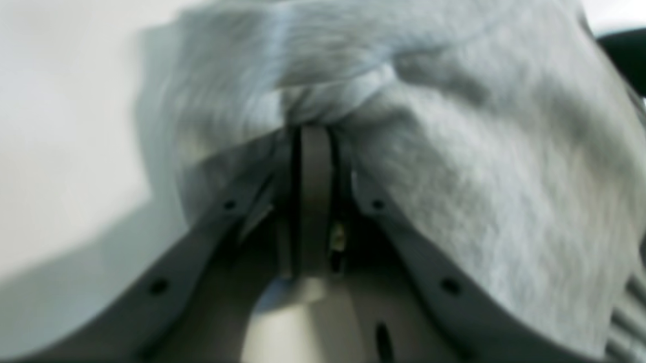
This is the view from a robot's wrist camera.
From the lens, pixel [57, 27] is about 9.1 cm away.
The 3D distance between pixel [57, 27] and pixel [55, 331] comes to 7.9 cm.
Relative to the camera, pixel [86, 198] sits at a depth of 9.0 cm.
